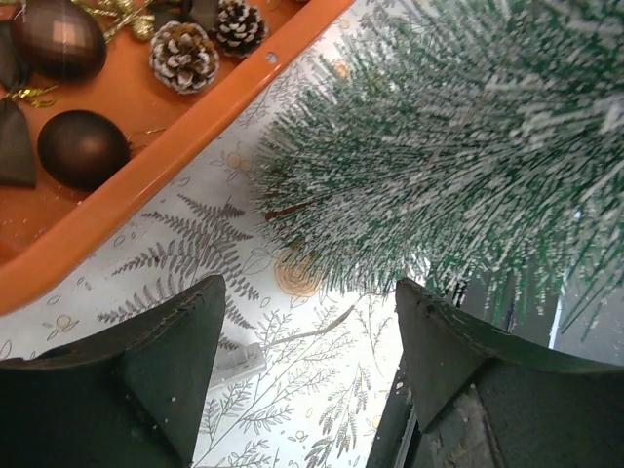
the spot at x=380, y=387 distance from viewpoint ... 31.0 centimeters.
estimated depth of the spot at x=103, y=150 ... 21.3 centimeters.
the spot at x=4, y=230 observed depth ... 22.3 centimeters.
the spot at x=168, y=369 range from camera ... 9.2 centimeters.
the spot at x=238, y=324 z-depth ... 27.4 centimeters.
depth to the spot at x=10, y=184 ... 22.2 centimeters.
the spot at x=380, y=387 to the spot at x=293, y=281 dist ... 11.5 centimeters.
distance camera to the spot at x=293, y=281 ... 29.4 centimeters.
